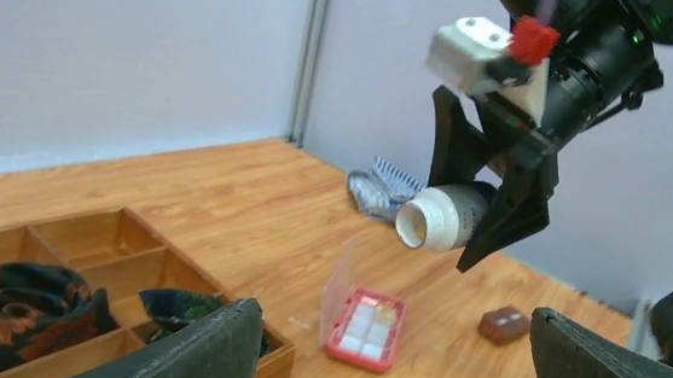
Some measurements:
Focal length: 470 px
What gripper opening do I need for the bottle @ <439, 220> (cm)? 4.7 cm.
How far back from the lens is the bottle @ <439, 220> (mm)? 340 mm.
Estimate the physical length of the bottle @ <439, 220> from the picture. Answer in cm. 6.9 cm.
